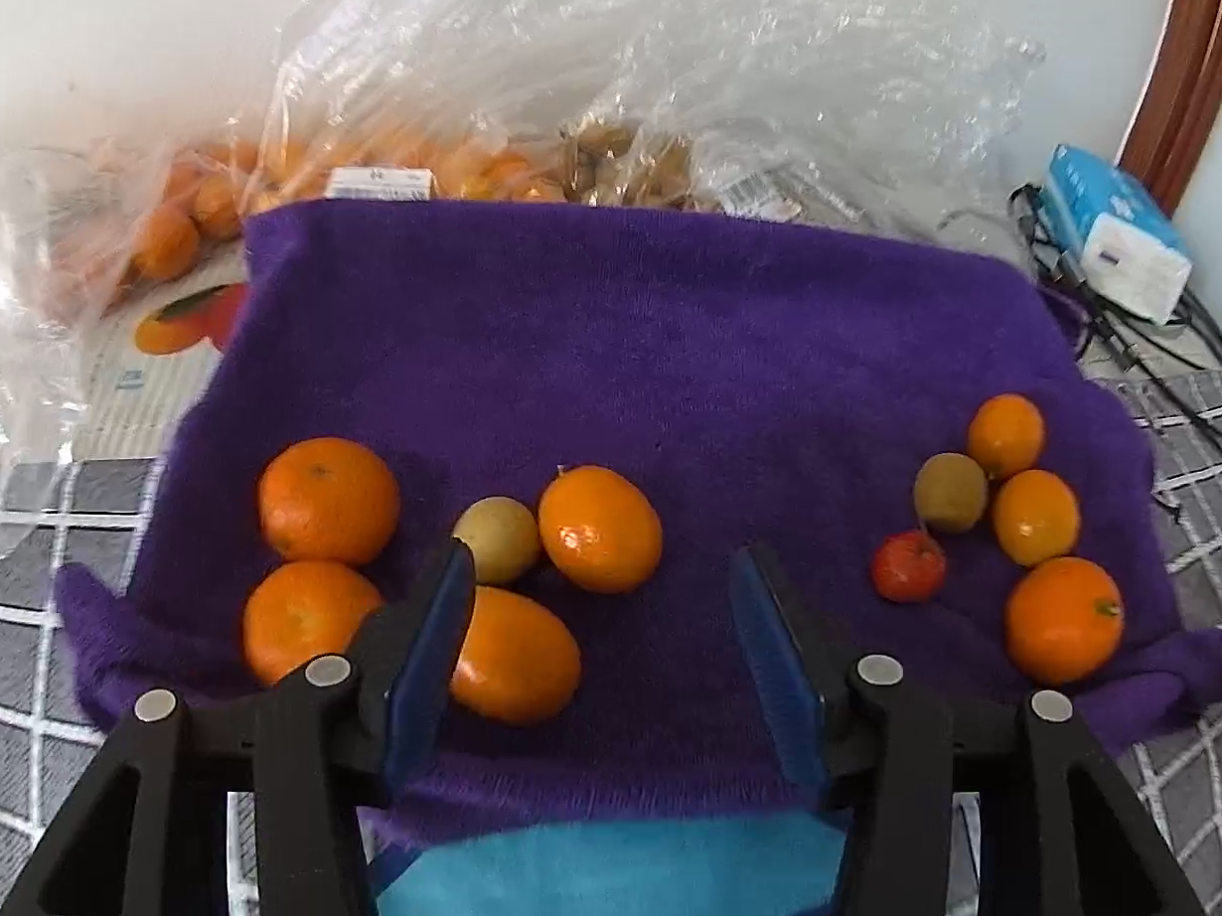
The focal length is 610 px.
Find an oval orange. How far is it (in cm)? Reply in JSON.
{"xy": [514, 656], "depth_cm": 13.3}
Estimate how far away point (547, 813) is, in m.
0.108
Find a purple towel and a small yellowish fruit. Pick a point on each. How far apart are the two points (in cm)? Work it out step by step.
Purple towel: at (663, 343), depth ≈ 23.6 cm
Small yellowish fruit: at (497, 537), depth ≈ 15.7 cm
Offset in the image plane ≈ 7.7 cm
Depth offset = 23.6 − 15.7 = 7.9 cm
Distance = √(offset in the image plane² + depth offset²) = √(7.7² + 7.9²) = 11.0 cm
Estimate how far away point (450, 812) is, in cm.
10.9
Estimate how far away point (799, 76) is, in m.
0.276
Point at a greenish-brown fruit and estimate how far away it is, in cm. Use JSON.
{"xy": [951, 493], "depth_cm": 17.7}
